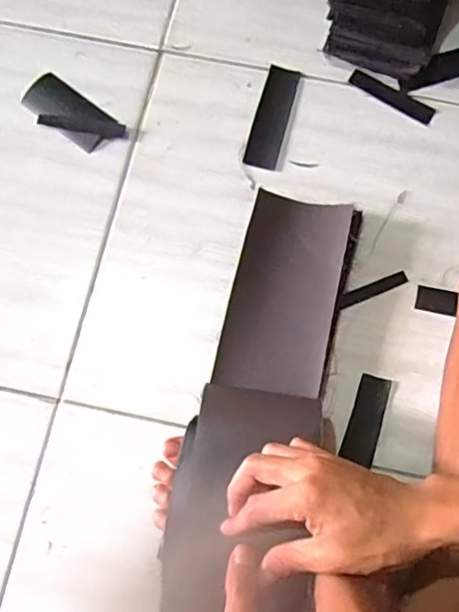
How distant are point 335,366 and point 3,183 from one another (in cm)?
39.0

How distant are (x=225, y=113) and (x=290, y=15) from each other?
146 millimetres

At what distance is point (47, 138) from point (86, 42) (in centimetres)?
12.4

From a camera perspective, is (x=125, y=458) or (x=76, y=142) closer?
(x=125, y=458)

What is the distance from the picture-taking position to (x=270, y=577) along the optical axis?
388 millimetres

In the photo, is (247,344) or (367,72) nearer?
(247,344)

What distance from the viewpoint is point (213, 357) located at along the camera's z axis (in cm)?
54.5

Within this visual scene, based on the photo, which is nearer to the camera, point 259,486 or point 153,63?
point 259,486

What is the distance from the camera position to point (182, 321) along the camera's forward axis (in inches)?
21.93

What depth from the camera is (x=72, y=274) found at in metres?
0.579

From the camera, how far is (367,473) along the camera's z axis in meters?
0.386

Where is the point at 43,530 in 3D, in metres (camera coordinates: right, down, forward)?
(-0.168, 0.204, 0.509)

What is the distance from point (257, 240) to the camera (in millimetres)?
582

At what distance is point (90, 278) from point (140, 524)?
245 millimetres

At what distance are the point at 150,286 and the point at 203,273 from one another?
54 mm

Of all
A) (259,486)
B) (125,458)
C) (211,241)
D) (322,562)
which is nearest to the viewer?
(322,562)

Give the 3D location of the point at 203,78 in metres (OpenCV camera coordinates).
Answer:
(-0.029, -0.251, 0.639)

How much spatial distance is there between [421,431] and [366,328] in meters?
0.109

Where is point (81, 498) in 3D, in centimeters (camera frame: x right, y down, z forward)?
(-13.5, 17.7, 51.5)

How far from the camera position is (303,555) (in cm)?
37.8

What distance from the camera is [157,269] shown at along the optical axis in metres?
0.575

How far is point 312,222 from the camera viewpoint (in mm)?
579

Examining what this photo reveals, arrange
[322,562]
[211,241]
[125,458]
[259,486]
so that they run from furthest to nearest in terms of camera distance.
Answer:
[211,241] → [125,458] → [259,486] → [322,562]
